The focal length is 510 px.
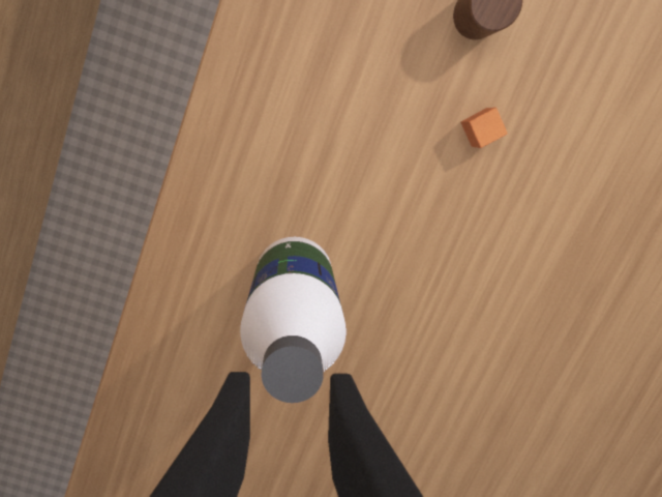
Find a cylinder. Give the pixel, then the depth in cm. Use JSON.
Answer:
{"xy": [484, 17], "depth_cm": 33.3}

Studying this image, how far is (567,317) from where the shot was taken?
0.429 metres

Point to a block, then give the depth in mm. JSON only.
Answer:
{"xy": [484, 127], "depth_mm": 366}

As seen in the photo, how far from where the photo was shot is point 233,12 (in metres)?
0.355

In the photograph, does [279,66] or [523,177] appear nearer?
[279,66]

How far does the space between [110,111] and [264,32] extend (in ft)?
2.347

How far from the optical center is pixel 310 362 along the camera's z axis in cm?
24.2

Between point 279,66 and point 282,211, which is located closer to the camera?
point 279,66

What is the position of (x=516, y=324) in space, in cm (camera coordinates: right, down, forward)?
(15.2, 6.3, 42.8)

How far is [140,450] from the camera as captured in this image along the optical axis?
0.435 meters

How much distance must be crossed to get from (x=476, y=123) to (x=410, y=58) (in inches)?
2.65

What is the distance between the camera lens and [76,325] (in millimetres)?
1055

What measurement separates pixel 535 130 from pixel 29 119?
0.784 meters

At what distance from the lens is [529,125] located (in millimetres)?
389

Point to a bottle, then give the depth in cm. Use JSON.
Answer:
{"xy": [293, 319], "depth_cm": 26.4}

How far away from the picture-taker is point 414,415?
1.452ft

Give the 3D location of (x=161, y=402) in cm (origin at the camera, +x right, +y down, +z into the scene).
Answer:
(-14.5, 13.2, 42.5)

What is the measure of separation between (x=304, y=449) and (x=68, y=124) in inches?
32.36

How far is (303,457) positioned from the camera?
44.6 cm
